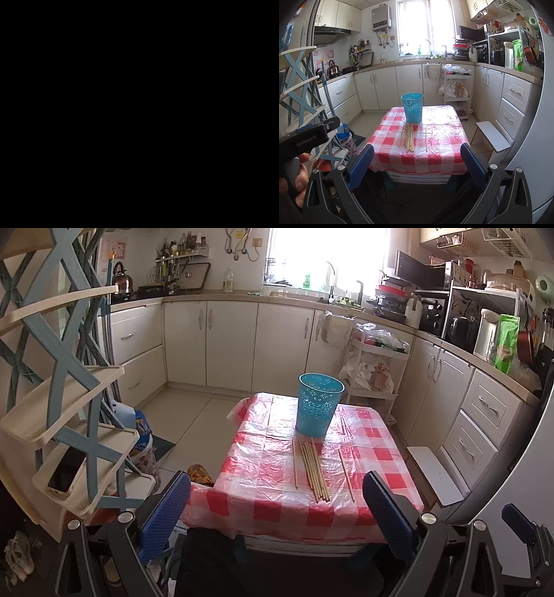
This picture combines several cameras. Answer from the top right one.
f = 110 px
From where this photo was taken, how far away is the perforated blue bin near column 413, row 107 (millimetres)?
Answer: Roughly 595 millimetres
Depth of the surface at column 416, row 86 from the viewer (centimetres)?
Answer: Roughly 147.5 centimetres
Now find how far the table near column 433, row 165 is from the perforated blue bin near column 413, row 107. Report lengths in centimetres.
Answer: Roughly 32.6 centimetres
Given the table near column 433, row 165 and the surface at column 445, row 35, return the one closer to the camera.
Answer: The table near column 433, row 165
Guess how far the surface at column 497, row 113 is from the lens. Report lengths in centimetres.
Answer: Roughly 79.2 centimetres
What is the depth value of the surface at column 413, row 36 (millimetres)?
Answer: Roughly 1605 millimetres
